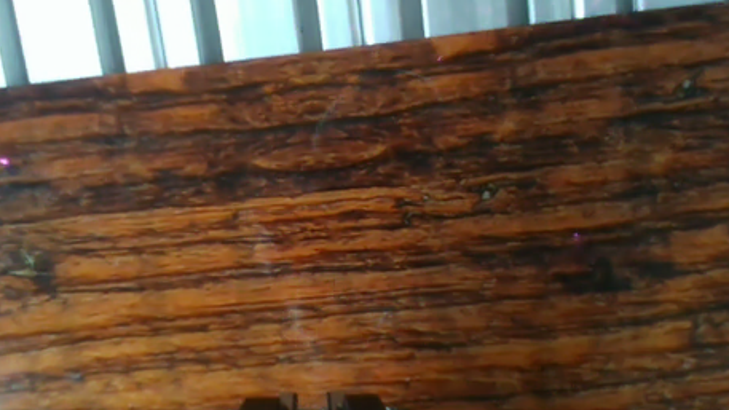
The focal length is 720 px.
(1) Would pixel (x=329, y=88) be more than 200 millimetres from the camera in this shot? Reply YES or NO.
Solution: YES.
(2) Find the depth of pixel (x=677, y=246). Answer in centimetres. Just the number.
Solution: 29.6
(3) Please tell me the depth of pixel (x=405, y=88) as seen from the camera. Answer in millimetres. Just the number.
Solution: 285
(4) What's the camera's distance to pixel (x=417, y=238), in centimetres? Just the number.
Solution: 29.7
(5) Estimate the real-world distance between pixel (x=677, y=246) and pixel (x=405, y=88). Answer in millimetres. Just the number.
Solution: 126
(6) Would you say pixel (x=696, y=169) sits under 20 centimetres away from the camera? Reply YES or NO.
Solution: NO.
